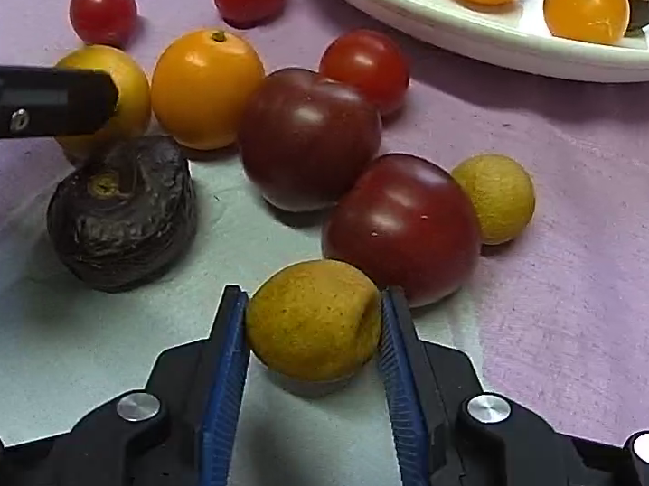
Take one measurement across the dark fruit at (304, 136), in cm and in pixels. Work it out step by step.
True span ≈ 3.8 cm
Edge pixels: (262, 193), (344, 85)
Span in the image = √((344 − 262)² + (193 − 85)²) = 136 px
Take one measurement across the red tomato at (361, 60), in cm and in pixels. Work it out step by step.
True span ≈ 2.9 cm
Edge pixels: (333, 42), (407, 90)
Span in the image = √((407 − 333)² + (90 − 42)²) = 88 px
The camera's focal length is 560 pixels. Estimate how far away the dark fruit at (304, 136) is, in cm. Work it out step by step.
Depth = focal length × true span ÷ span in the image = 560 × 3.8 ÷ 136 = 15.6 cm
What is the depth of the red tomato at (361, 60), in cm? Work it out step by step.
Depth = focal length × true span ÷ span in the image = 560 × 2.9 ÷ 88 = 18.5 cm
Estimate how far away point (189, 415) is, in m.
0.075
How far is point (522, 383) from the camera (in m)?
0.129
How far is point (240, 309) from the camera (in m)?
0.110
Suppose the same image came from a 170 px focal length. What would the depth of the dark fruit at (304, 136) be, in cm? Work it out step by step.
Depth = focal length × true span ÷ span in the image = 170 × 3.8 ÷ 136 = 4.8 cm
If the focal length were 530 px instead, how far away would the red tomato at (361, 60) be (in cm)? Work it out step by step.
Depth = focal length × true span ÷ span in the image = 530 × 2.9 ÷ 88 = 17.5 cm
